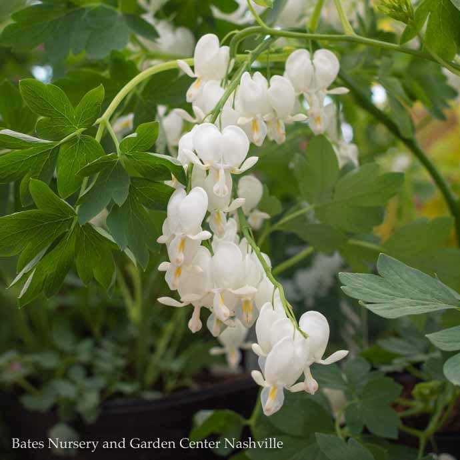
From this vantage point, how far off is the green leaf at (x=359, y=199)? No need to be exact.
18 inches
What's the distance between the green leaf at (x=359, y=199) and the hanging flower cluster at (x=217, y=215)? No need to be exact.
5 inches
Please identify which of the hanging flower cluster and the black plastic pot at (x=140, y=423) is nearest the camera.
The hanging flower cluster
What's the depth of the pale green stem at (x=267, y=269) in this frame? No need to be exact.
15 inches
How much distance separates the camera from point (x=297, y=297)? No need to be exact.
29 inches
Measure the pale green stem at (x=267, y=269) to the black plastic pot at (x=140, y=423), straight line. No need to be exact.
10 inches
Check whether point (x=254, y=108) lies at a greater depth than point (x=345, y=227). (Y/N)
N
